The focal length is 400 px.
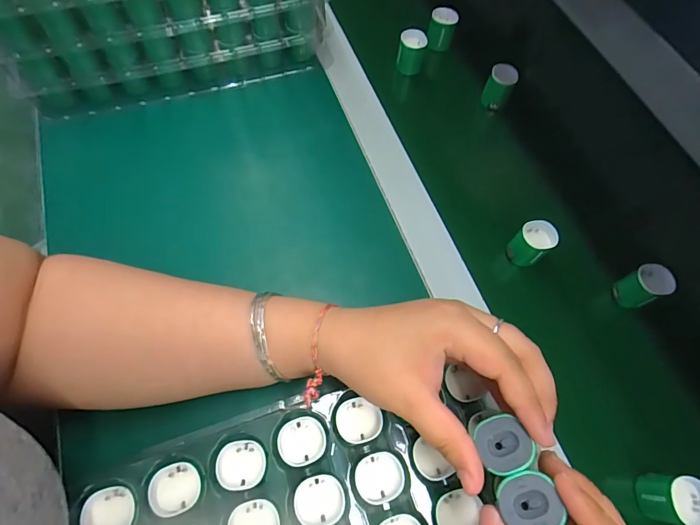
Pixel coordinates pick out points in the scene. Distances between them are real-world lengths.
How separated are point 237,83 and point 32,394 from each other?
33.4 cm

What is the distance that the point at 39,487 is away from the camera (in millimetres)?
198

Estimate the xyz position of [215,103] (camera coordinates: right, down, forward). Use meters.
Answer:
(-0.144, -0.170, 0.432)

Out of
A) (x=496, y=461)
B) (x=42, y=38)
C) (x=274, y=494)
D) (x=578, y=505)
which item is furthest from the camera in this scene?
(x=42, y=38)

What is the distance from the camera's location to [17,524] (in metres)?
0.18

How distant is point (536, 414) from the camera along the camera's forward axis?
0.658 ft

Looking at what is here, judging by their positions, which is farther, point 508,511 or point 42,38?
point 42,38

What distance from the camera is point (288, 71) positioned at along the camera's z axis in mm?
435

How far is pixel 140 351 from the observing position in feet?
0.85

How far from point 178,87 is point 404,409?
1.274 ft

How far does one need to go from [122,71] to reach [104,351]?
0.903 feet

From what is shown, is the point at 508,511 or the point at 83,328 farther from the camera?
the point at 83,328

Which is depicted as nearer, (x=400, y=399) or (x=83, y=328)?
(x=400, y=399)

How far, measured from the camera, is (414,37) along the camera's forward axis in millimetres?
444

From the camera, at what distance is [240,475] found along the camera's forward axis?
260 millimetres

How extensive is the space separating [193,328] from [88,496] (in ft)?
0.37

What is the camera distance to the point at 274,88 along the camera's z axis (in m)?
0.43

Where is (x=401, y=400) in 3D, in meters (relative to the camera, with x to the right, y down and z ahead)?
(0.029, 0.076, 0.223)

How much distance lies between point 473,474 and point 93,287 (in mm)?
252

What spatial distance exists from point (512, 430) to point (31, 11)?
462mm

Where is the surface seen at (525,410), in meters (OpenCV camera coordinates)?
(0.088, 0.074, 0.201)

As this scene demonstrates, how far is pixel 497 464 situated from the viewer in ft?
0.68

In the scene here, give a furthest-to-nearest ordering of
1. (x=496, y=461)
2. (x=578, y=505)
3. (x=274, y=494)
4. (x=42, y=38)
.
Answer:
(x=42, y=38) > (x=274, y=494) > (x=496, y=461) > (x=578, y=505)
